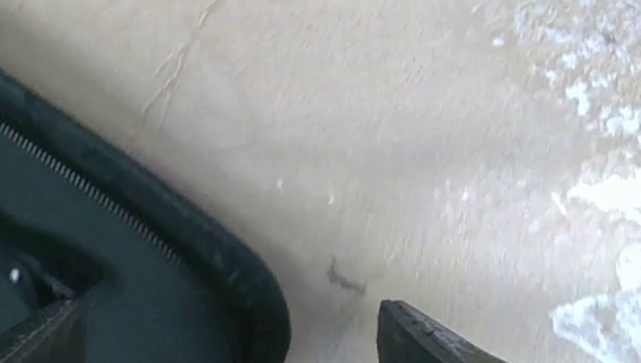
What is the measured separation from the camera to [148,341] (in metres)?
0.192

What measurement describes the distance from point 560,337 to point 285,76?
0.369 feet

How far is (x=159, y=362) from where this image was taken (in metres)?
0.193

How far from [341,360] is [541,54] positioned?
109 millimetres

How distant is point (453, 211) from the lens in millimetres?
210

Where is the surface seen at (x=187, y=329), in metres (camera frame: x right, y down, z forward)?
(-0.037, 0.041, 0.186)

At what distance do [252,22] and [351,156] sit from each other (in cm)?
5.3

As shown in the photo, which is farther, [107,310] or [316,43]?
[316,43]

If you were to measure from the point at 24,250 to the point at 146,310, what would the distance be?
0.139 feet

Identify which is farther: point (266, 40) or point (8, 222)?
point (266, 40)

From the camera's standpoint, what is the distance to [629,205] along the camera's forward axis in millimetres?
206

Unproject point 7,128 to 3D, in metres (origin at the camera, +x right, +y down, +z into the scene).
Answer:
(-0.085, -0.015, 0.177)

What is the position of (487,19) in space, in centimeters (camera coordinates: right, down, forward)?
(4.9, -4.8, 21.2)

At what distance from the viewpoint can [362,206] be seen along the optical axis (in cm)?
21.2

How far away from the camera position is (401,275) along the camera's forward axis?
0.689 ft

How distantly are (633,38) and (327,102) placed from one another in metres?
0.089

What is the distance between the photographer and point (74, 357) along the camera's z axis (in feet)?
0.430

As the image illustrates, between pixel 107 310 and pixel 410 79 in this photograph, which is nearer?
pixel 107 310

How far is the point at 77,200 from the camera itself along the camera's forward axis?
0.180 meters

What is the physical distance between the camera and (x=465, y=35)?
0.212 m
